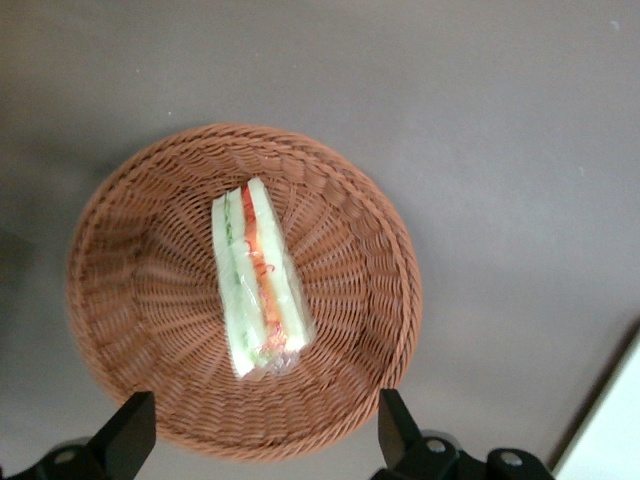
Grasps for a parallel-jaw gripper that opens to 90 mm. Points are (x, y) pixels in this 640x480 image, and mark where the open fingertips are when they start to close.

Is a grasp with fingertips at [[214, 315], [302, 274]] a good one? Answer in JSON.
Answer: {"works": true}

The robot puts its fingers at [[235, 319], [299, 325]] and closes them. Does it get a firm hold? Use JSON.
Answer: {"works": false, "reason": "too_narrow"}

